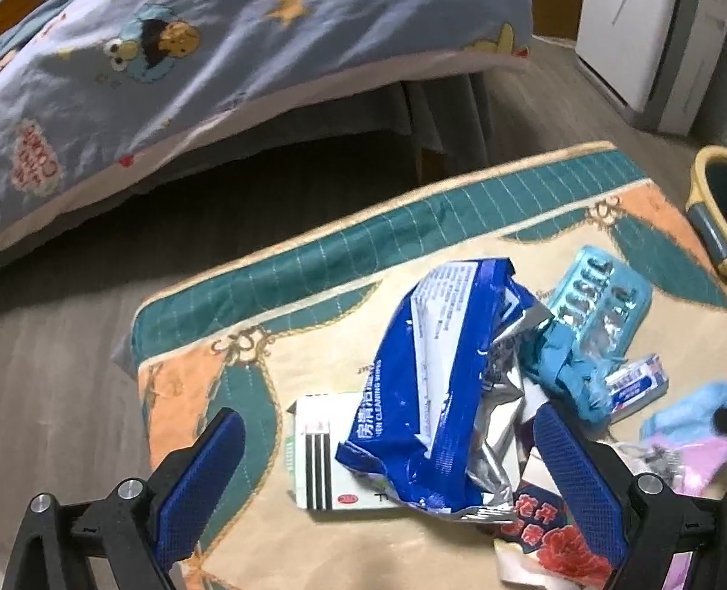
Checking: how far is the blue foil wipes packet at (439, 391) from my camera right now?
6.5 in
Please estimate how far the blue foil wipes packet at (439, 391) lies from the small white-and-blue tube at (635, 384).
5.7 in
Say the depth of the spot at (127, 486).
2.5 in
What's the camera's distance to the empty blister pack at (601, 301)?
8.8 in
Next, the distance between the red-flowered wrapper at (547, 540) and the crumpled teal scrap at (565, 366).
3.8 in
